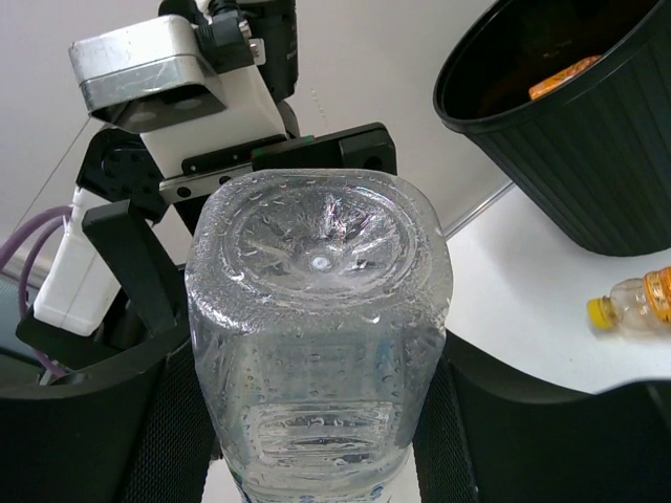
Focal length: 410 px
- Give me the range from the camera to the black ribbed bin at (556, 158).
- 14.7 in
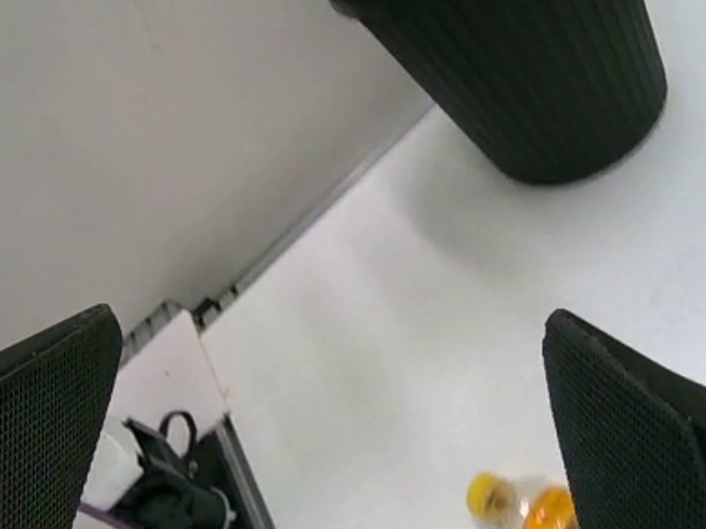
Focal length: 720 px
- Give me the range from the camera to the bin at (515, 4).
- 19.1 in
